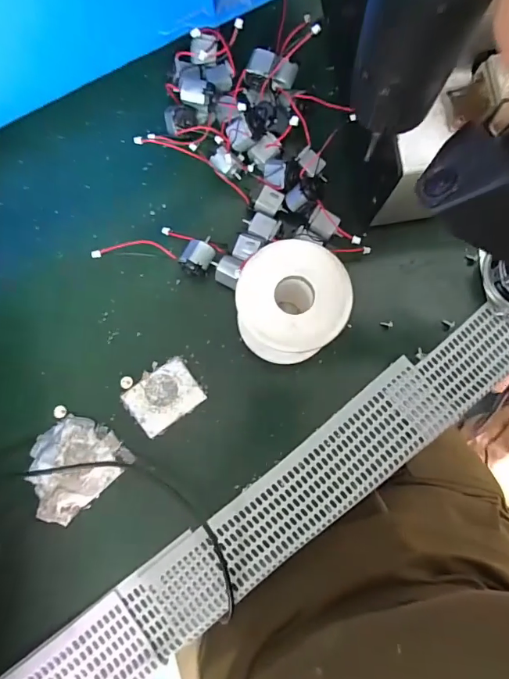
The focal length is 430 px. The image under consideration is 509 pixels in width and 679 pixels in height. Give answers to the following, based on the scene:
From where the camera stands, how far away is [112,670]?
26.6cm

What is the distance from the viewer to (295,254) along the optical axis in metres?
0.244

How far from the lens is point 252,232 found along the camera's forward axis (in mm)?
297

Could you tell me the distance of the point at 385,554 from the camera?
0.302m

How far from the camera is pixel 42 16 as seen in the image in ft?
0.837

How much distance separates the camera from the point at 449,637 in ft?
0.605

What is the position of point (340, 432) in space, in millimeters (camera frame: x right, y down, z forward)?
(58, 63, 292)

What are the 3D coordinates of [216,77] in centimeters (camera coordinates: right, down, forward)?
(-2.7, -19.0, 31.6)

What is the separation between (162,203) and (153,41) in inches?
4.16

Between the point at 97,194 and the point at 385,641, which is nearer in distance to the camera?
the point at 385,641

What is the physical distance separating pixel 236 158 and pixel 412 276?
0.151 m

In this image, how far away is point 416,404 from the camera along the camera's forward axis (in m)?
0.293

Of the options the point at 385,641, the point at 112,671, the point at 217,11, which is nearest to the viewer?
the point at 385,641

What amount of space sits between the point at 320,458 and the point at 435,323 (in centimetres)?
12.6

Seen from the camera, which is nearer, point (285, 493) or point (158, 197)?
point (285, 493)

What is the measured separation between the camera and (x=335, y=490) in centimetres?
28.5

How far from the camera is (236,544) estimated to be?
0.918 feet

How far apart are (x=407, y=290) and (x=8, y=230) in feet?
0.938

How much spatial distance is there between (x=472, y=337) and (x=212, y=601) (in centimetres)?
24.5

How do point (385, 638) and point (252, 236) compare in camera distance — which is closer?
point (385, 638)

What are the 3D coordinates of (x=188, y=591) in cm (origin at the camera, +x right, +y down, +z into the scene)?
(-4.2, 15.9, 27.4)

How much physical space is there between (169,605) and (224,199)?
272mm

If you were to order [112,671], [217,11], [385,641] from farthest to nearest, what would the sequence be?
[217,11] > [112,671] > [385,641]
